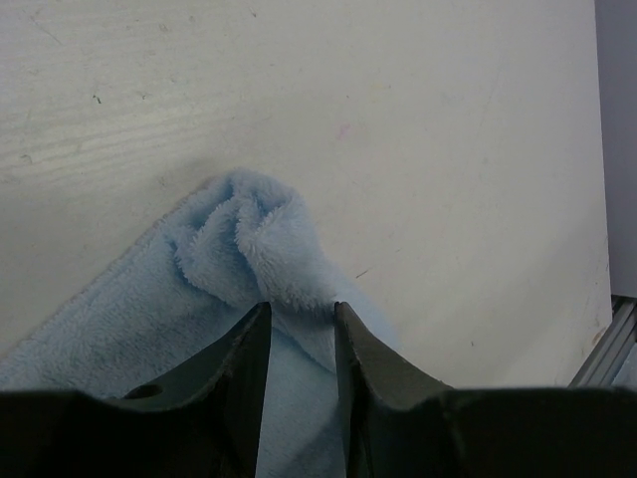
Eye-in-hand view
**Hey, is the blue towel at (x=237, y=248) within 0.021 meters of your fingertips right now? (Y/N)**
N

